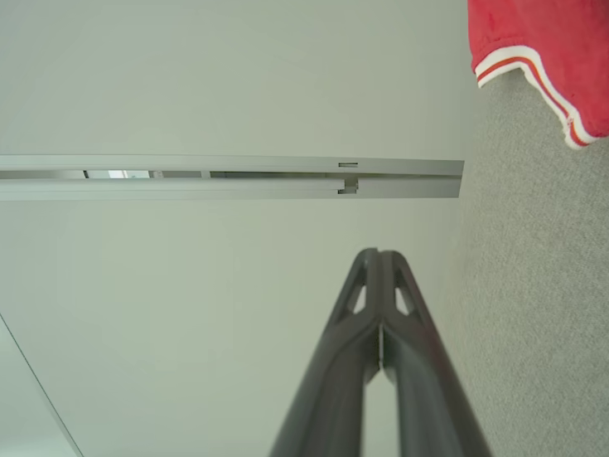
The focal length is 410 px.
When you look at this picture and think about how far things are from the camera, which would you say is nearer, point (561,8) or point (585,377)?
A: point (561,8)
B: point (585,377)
A

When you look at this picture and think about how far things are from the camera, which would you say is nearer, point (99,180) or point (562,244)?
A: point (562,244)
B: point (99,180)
A

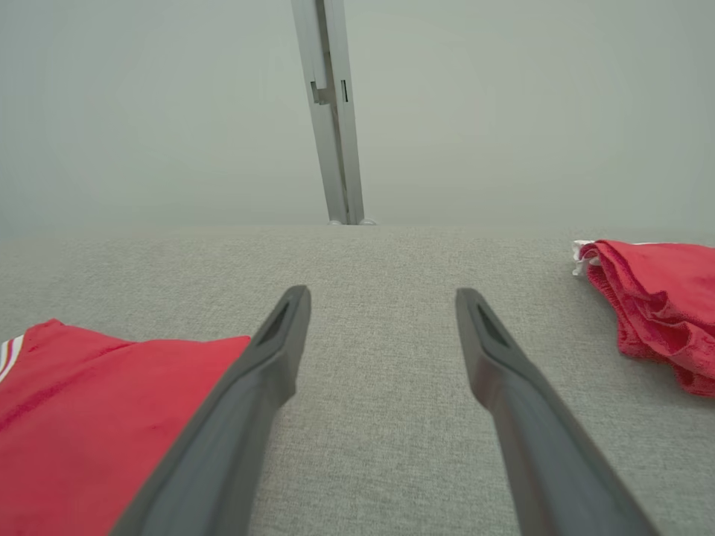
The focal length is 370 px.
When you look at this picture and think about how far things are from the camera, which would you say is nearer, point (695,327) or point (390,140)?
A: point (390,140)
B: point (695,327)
B

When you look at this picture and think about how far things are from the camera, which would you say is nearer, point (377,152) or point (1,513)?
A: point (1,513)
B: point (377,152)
A

